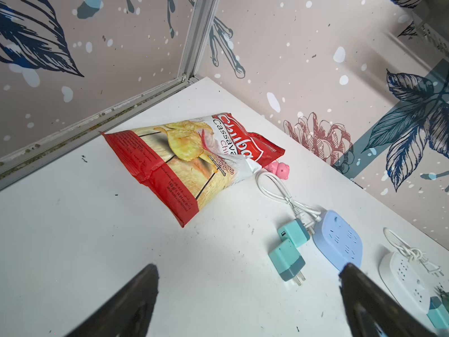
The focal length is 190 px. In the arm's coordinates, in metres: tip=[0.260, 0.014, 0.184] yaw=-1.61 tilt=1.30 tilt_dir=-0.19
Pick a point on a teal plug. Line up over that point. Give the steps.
Teal plug: pixel (288, 261)
Going straight down, the gripper lands at: (168, 327)
Error right in the image ≈ 0.153 m
Error up in the image ≈ 0.077 m
Image right, in the arm's axes = (cos(yaw), sin(yaw)) = (cos(-1.61), sin(-1.61)) = (-0.039, -0.999)
Image up, in the arm's axes = (-sin(yaw), cos(yaw)) = (0.999, -0.039)
Move = error right × image right + error up × image up = 0.153 × (-0.039, -0.999) + 0.077 × (0.999, -0.039) = (0.071, -0.156) m
Target = tip + move = (0.260, 0.014) + (0.071, -0.156) = (0.331, -0.142) m
Distance to move = √(0.071² + (-0.156)²) = 0.171 m
Already lined up (within 0.02 m)? 0.171 ≥ 0.02, so no
